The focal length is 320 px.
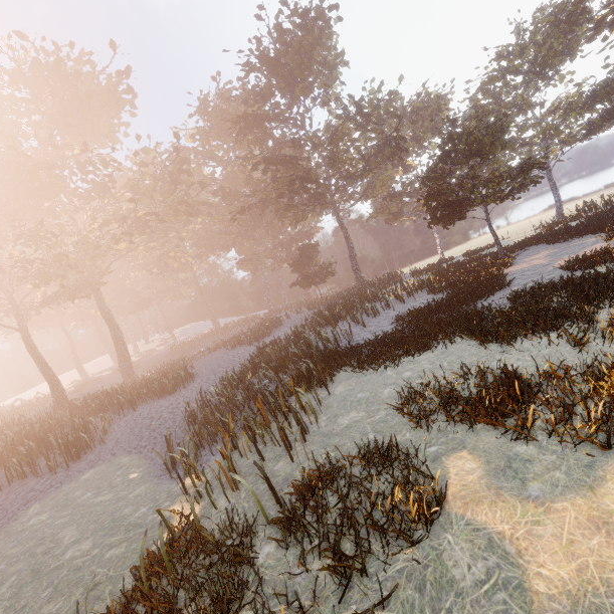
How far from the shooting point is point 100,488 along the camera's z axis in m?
11.7

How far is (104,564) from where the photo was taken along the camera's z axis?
21.5ft

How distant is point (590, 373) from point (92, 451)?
63.1 feet

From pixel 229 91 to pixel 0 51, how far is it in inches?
1018

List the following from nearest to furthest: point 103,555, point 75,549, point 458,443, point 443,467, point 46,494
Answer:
point 443,467 < point 458,443 < point 103,555 < point 75,549 < point 46,494

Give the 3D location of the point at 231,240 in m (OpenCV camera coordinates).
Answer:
(-12.30, -10.90, 52.58)

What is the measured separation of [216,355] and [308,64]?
28330 millimetres

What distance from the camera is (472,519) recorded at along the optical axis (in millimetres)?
4154

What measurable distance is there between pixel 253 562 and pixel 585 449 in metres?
4.92

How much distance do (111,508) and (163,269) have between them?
4674cm

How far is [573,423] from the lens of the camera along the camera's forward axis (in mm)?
4989

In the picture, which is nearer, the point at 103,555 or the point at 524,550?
the point at 524,550

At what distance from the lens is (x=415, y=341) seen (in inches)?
453

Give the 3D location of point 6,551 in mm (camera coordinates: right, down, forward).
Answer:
(-8506, 6906, 9313)

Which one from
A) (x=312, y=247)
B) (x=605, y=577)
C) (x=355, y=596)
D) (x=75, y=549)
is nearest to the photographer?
(x=605, y=577)

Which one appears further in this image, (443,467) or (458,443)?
(458,443)

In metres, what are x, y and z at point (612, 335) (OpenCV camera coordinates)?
(6.19, 0.56, 6.45)

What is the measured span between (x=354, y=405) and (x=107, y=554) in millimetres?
6356

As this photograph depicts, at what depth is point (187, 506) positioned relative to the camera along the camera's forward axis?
292 inches

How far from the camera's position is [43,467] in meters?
15.4

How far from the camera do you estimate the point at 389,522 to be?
179 inches

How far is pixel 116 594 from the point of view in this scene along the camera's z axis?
5561 millimetres

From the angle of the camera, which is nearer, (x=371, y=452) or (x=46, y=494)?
(x=371, y=452)
